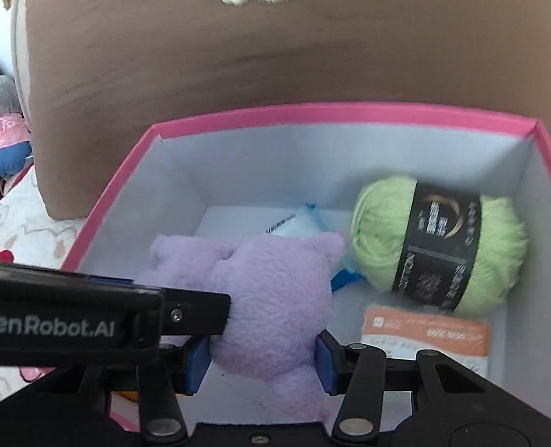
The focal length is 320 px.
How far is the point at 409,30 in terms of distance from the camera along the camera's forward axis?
0.508 ft

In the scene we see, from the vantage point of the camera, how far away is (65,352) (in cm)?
5.8

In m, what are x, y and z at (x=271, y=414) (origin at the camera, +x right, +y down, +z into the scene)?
(-0.002, 0.128, 0.193)

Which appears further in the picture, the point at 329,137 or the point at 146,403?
the point at 329,137

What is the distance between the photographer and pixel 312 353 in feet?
0.393

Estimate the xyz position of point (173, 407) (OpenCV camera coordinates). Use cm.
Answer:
(-2.2, 3.9, 6.0)

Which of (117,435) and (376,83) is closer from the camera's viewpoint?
(117,435)

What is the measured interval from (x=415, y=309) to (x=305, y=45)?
0.585ft

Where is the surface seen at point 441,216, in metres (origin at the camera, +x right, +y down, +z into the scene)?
(0.092, -0.006, 0.164)

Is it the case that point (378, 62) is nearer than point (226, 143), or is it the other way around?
point (378, 62)

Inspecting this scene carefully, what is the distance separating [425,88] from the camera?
17.3cm

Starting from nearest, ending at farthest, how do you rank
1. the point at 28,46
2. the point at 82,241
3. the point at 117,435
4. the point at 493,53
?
the point at 117,435 < the point at 493,53 < the point at 82,241 < the point at 28,46

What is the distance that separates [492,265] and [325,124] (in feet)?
0.437

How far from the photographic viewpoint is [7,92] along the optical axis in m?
0.684

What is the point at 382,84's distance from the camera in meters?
0.182

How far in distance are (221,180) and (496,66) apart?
0.778 feet

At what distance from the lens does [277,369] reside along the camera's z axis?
0.118m

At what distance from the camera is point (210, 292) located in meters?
0.113

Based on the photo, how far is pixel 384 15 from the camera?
155 mm

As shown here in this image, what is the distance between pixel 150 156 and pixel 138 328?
204 mm

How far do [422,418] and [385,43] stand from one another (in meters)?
0.189

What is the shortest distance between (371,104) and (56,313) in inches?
7.45

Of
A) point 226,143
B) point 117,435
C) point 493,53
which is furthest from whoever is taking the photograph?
point 226,143
